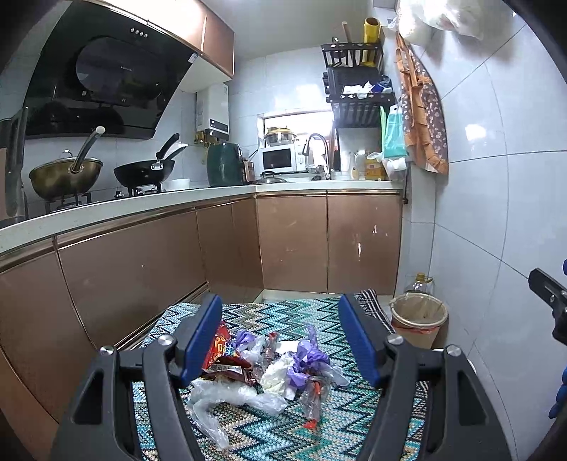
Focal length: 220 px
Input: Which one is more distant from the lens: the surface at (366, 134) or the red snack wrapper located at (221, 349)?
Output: the surface at (366, 134)
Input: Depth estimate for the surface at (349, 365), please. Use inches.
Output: 13.5 inches
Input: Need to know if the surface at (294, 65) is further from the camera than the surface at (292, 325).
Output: yep
